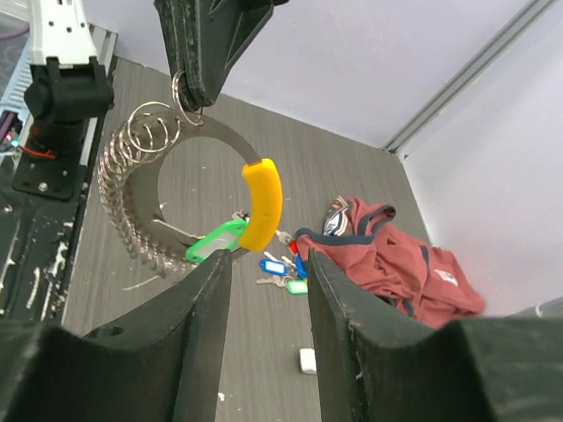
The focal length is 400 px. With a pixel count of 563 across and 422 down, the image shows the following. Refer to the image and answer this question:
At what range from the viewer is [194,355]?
0.086 meters

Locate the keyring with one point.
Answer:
(153, 181)

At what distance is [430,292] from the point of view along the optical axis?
75.3 cm

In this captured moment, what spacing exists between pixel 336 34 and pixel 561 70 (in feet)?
1.400

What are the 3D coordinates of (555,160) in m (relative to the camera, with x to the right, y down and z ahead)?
(0.496, -0.092, 0.722)

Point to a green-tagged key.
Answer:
(214, 241)

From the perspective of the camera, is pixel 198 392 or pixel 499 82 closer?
pixel 198 392

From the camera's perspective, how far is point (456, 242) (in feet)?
2.862

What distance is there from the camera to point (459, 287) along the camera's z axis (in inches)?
31.09

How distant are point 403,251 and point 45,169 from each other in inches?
22.95

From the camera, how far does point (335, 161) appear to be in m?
0.891

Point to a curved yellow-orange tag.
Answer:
(261, 202)

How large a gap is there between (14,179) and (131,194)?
40.6cm

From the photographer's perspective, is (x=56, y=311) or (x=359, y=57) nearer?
(x=56, y=311)

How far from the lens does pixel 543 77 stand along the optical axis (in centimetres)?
76.9

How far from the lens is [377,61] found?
2.883 ft

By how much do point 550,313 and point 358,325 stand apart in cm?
47.6

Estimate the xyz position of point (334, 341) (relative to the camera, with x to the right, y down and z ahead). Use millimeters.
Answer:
(12, 29, 87)

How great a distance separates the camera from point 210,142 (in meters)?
0.726

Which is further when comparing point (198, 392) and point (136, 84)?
point (136, 84)
